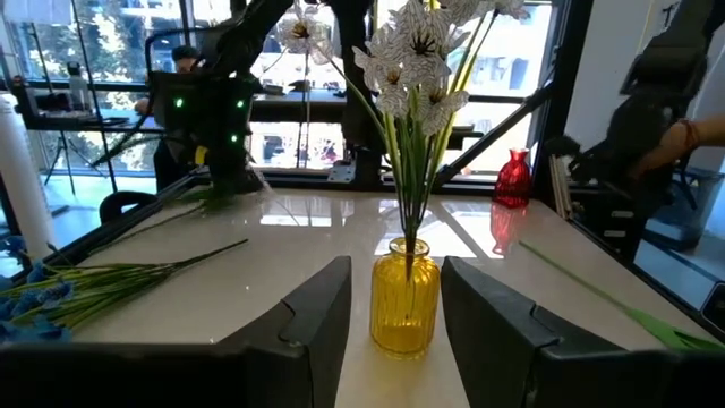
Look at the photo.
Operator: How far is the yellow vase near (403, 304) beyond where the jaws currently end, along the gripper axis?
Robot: 18.0 centimetres.
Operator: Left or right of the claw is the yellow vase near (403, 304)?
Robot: Right.
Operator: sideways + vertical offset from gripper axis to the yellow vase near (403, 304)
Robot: Right: 2.3 centimetres / down: 13.4 centimetres.
